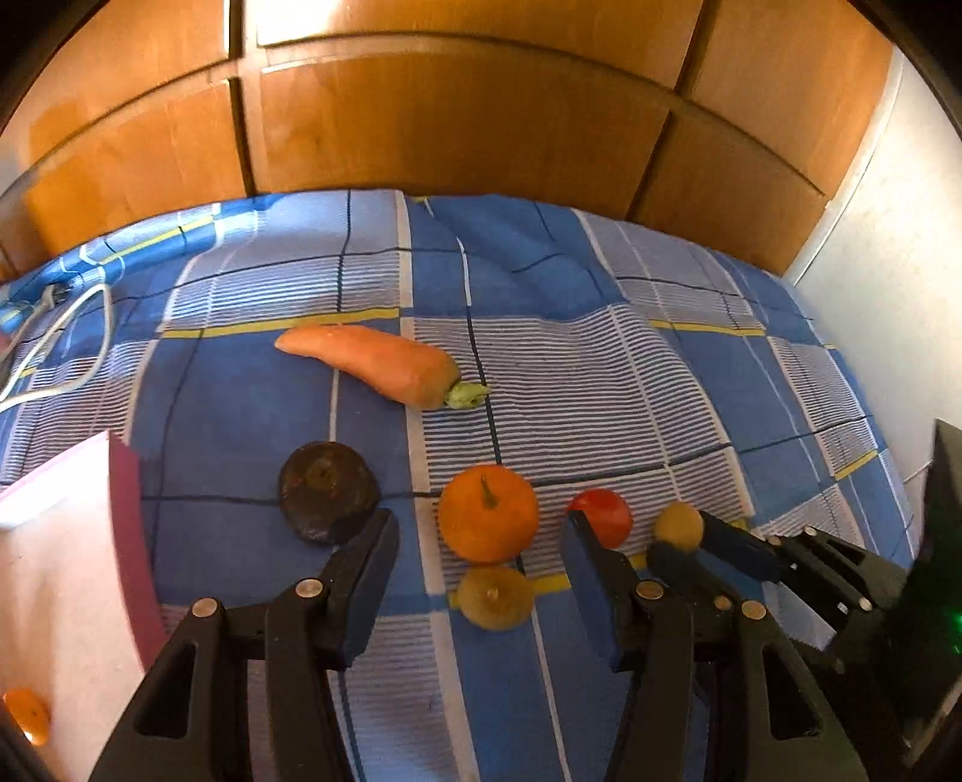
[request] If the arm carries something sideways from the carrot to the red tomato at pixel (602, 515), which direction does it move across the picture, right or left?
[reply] Right
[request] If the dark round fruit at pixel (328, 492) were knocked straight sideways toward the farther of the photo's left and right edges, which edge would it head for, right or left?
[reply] Right
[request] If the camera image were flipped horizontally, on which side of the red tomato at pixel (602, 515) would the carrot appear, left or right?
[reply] Right
